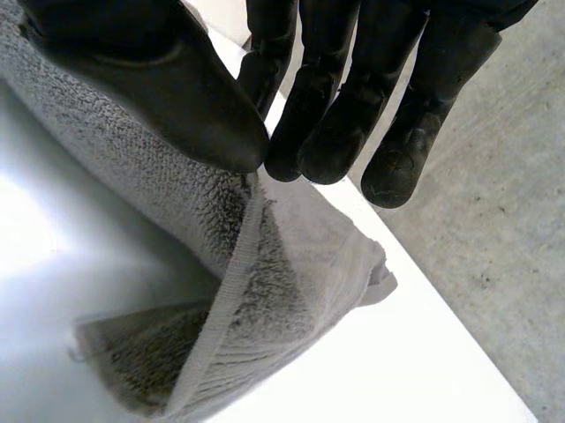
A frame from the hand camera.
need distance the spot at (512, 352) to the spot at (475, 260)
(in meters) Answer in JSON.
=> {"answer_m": 0.150}
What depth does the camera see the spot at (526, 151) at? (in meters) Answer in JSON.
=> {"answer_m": 0.547}
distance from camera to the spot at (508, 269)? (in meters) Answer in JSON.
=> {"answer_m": 0.550}
